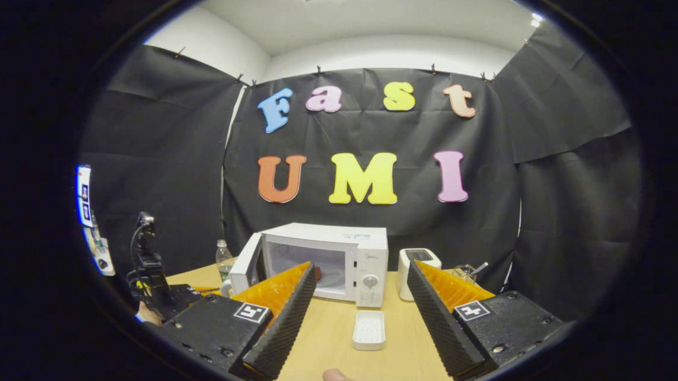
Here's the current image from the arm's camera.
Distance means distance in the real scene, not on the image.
The spot at column 260, row 131 lies at a distance from the spot at column 282, row 183 of about 45.5 centimetres.
In this photo, of the spot at column 282, row 183 and the spot at column 300, row 239, the more distant one is the spot at column 282, row 183.
The camera depth at the spot at column 426, row 135 is 92.4 centimetres.
The distance separating the spot at column 279, row 140 and the spot at column 331, row 258 is roughly 84.1 centimetres.
Comparing the spot at column 331, row 258 and the spot at column 368, row 102, the more distant object is the spot at column 368, row 102.
Measured point to point, the spot at column 368, row 102 and the spot at column 426, row 135 are 41.8 centimetres apart.
By my estimate, the spot at column 279, row 140 is 111.0 centimetres from the camera.
The spot at column 260, row 131 appears at a camera distance of 115.2 centimetres.
